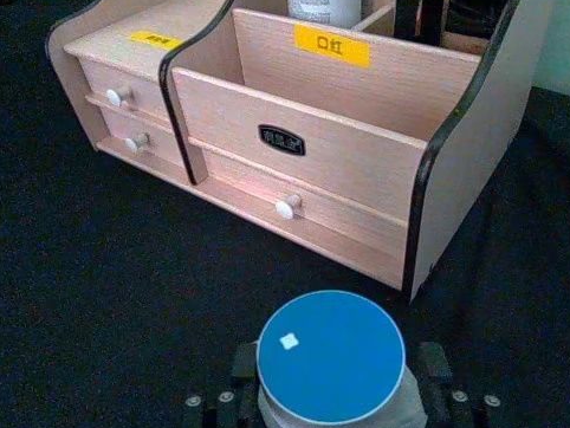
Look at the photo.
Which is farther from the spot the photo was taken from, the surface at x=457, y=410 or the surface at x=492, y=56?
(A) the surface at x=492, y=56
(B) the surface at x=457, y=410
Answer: A
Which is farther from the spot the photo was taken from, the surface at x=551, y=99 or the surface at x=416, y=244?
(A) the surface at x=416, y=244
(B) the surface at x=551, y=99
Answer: B
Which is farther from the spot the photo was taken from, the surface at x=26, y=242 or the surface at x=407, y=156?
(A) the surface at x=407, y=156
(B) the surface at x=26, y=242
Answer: B
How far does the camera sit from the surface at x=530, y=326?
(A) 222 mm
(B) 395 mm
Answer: A
